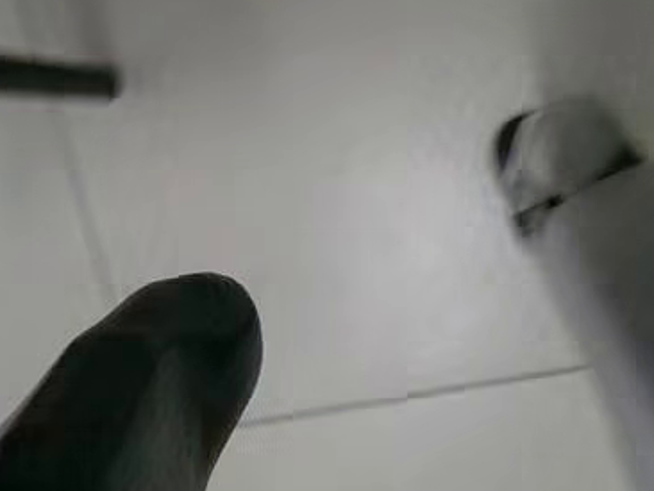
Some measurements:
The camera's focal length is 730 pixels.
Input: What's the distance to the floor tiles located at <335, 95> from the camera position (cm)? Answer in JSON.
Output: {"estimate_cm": 56.5}
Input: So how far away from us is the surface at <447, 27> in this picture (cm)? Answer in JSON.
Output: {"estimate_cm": 53.6}
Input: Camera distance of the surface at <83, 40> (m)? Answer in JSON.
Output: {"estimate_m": 0.600}
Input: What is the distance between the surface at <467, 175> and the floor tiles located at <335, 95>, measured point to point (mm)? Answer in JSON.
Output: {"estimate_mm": 119}
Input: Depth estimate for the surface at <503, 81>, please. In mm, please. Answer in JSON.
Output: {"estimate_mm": 532}
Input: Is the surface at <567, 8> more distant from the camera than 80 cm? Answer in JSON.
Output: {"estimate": false}
